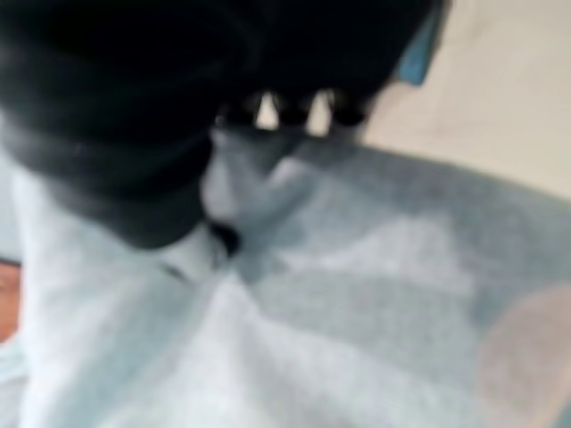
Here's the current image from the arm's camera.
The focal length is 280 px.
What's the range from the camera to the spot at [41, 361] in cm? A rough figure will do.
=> Approximately 14 cm.
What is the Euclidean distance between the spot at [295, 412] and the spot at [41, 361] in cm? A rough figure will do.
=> Approximately 13 cm.
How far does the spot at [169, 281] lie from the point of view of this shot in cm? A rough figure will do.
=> Approximately 12 cm.
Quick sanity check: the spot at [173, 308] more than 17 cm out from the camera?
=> No.
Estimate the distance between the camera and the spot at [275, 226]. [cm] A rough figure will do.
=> Approximately 12 cm.
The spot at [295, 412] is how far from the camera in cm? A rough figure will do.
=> Approximately 12 cm.
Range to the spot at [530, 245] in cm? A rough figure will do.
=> Approximately 13 cm.
